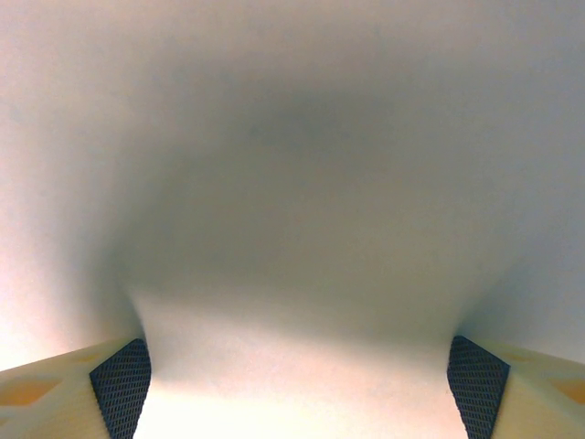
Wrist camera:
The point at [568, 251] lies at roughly 8.5 cm from the camera.
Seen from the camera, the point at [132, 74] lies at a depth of 7.3 cm.
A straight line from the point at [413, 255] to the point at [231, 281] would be 4.4 cm long.
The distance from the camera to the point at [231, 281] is 8.8 cm.
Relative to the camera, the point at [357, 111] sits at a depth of 7.5 cm.
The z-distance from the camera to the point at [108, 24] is 7.0 cm.
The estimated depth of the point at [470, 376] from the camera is 8.2 cm.
